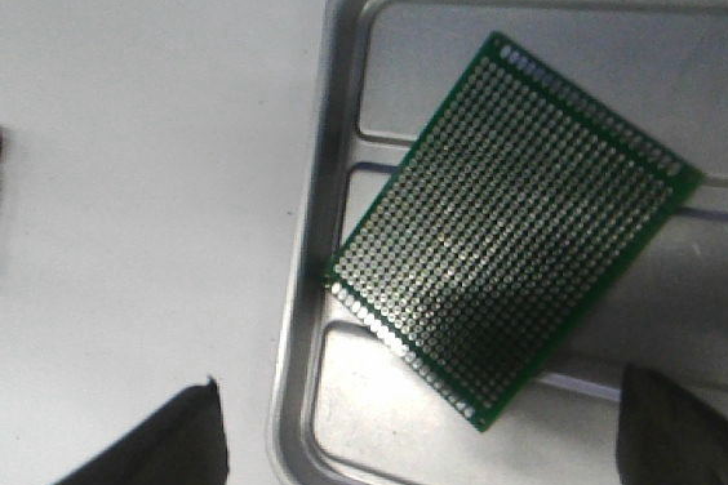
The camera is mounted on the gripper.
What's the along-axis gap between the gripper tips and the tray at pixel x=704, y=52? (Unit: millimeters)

approximately 50 millimetres

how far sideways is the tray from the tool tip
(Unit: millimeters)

right by 62 millimetres

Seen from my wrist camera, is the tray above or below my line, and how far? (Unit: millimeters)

up by 62 millimetres

